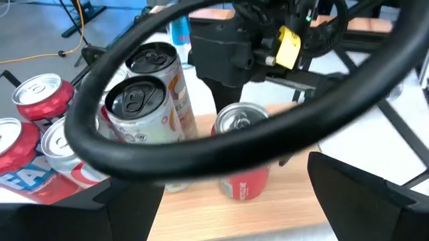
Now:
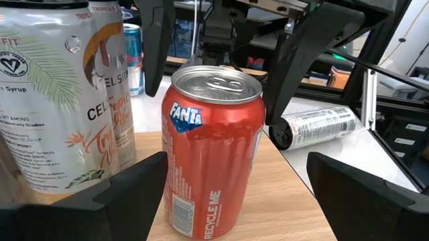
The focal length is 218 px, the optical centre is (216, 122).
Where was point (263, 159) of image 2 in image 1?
hidden
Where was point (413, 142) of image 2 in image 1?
out of view
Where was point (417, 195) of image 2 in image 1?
on the gripper
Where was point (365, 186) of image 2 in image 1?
on the gripper
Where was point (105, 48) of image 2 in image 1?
[174, 91]
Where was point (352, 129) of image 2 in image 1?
[397, 95]
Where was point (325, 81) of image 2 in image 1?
[391, 20]
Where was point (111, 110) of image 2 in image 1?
[181, 121]
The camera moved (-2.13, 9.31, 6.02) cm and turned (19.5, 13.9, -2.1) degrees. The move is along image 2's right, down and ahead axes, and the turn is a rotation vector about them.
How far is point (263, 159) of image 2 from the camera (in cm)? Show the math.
Same point in image 1: hidden, so can't triangulate
Estimated depth ~ 25.9 cm
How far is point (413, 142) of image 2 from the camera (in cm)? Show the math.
Same point in image 1: out of view, so can't triangulate
Estimated depth ~ 55.4 cm
